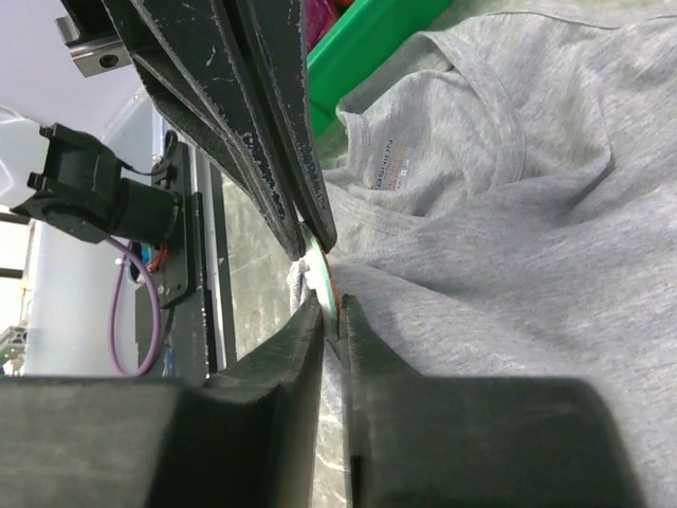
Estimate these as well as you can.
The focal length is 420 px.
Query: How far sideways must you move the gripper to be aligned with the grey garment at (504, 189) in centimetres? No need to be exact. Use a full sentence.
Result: In the left-right direction, the grey garment at (504, 189) is displaced from the claw by 8 cm right.
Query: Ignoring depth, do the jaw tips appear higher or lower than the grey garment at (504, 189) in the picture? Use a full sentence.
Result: In the picture, the jaw tips appear lower than the grey garment at (504, 189).
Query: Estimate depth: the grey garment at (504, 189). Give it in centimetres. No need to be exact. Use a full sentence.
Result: The camera depth at the grey garment at (504, 189) is 20 cm.
